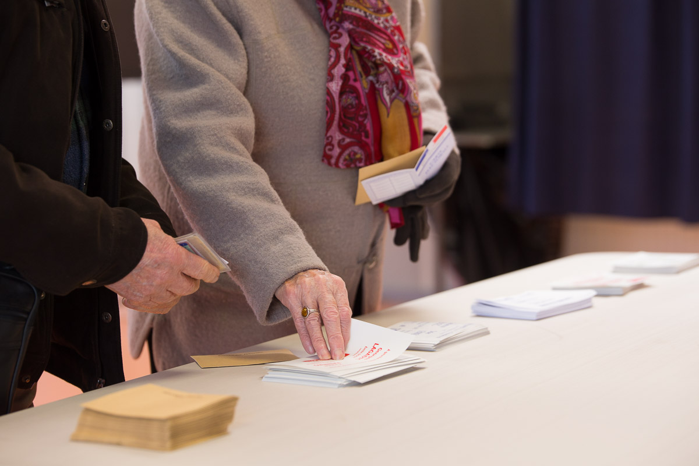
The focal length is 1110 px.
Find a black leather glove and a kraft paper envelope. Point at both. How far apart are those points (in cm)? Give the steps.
Black leather glove: at (423, 200), depth: about 135.0 cm
Kraft paper envelope: at (152, 402), depth: about 90.5 cm
Gap across the image: about 30.8 cm
Depth gap = 135.0 - 90.5 = 44.5 cm
Distance = sqrt(gap across the image^2 + depth gap^2) = sqrt(30.8^2 + 44.5^2) = 54.1 cm
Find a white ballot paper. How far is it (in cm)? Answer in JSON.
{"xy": [356, 363], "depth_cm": 107.3}
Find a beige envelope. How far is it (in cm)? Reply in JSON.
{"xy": [244, 359], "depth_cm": 114.1}
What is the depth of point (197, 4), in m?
1.25
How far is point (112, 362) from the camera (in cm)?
118.5
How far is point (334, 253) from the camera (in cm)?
136.6
